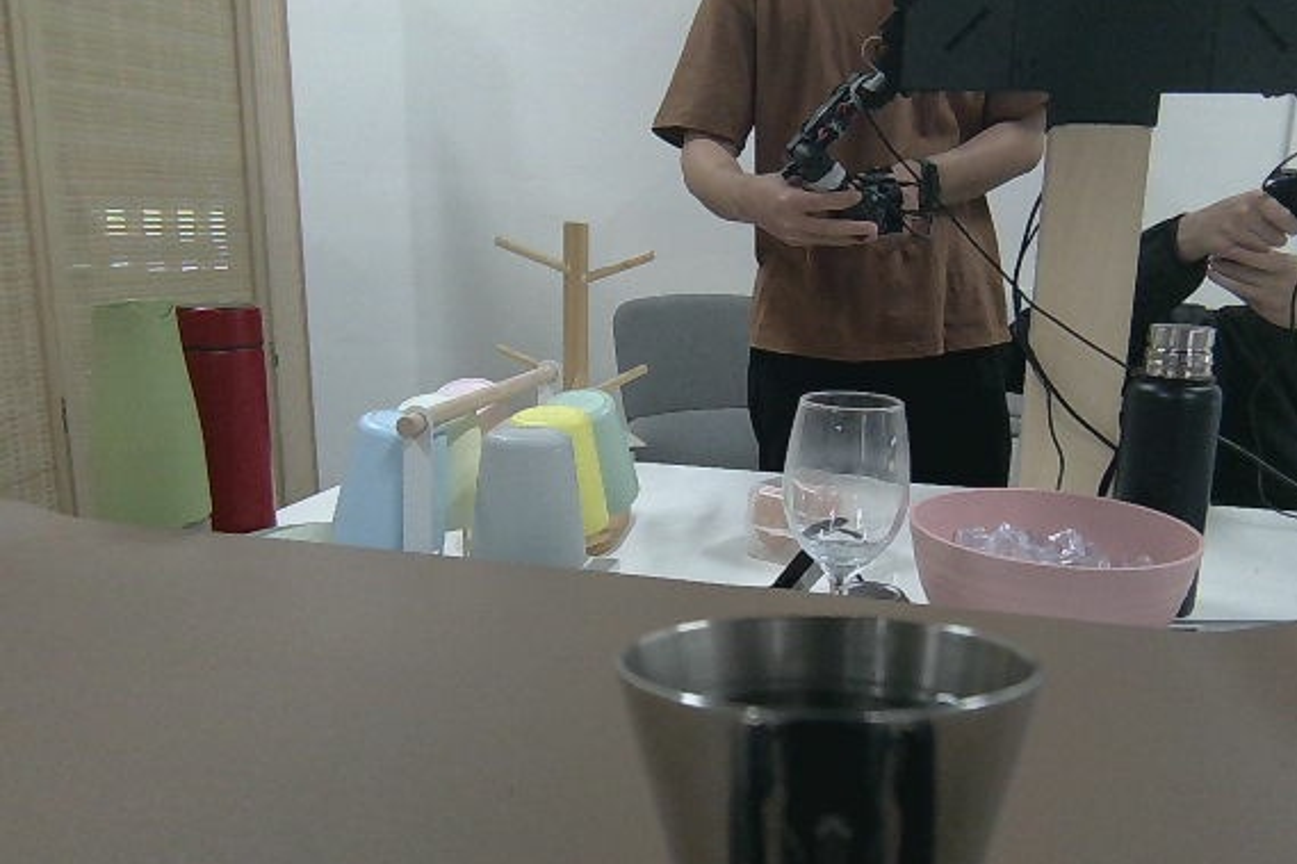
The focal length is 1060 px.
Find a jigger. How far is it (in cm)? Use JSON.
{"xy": [828, 755], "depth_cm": 14.0}
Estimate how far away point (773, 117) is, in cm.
145.6
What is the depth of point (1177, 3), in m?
1.01
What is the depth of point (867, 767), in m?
0.14
